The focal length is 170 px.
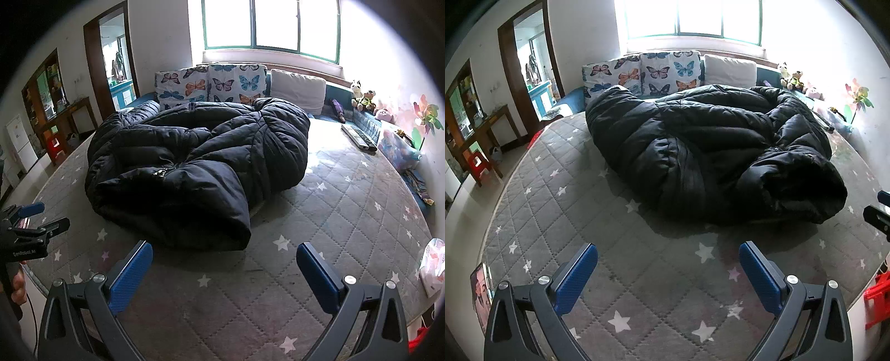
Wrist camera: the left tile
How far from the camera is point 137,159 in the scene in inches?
9.58

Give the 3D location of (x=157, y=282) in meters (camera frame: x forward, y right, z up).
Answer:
(0.168, -0.078, -0.110)

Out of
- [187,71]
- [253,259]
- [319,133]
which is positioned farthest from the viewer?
[187,71]

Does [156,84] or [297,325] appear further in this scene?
[156,84]

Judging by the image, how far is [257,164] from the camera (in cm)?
21.2

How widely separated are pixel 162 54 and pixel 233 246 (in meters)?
1.808

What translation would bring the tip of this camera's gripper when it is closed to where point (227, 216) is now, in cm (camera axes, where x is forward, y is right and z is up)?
(2.9, 0.3, 1.0)

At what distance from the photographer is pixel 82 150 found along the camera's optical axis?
17.42 inches

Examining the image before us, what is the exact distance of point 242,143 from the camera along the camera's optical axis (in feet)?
0.751

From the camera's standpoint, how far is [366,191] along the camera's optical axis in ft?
0.847

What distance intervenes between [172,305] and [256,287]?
0.317 feet

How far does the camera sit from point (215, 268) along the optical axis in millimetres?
183

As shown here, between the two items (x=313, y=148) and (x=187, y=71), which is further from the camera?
(x=187, y=71)

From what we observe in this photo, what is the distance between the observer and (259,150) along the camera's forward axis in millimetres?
220

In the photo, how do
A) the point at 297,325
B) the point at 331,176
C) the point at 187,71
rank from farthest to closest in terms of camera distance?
the point at 187,71 > the point at 331,176 > the point at 297,325

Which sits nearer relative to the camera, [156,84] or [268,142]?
[268,142]

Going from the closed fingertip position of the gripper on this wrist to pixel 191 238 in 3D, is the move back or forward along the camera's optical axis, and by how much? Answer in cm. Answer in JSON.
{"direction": "forward", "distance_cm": 5.4}

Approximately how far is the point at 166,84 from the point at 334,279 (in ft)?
5.368

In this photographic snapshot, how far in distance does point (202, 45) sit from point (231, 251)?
2076 millimetres

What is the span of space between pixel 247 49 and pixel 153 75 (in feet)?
3.561

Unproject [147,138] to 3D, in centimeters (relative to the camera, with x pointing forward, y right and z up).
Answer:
(24.8, -12.3, 8.1)

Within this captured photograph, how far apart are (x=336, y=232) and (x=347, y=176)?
16.1 centimetres

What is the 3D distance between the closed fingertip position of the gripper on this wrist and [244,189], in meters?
0.085

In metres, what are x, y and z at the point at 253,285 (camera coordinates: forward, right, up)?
(0.166, 0.033, -0.108)

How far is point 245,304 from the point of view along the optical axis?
15.0 centimetres

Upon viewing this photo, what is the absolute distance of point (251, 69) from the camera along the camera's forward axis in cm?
115.8

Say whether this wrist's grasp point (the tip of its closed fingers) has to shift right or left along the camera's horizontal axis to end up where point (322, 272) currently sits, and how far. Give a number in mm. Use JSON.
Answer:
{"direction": "right", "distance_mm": 51}
